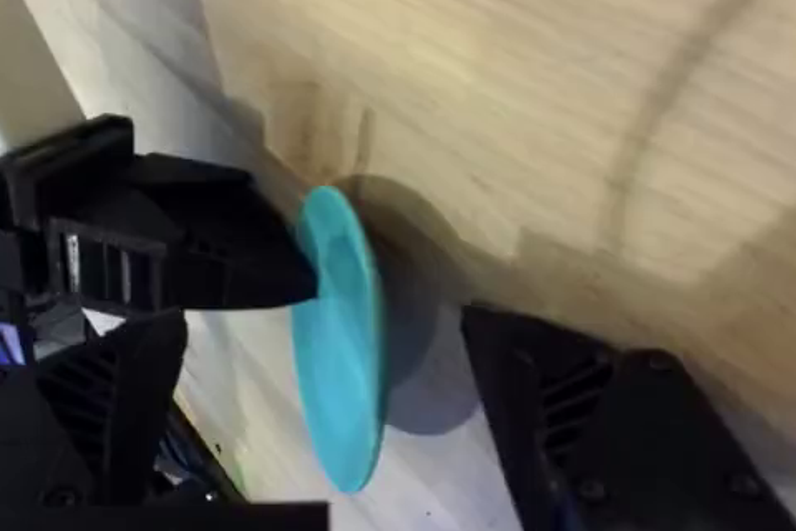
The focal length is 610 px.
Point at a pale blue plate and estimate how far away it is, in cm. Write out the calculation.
Pixel: (339, 321)
Opposite edges: (338, 191), (338, 488)
Size in pixels = 488 − 191 = 297 px
True size ≈ 11.3 cm
Distance = focal length × true size / size in pixels = 610 × 11.3 / 297 = 23.2 cm
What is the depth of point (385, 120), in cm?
20.8
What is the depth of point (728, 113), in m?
0.128
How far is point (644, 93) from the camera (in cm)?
14.0
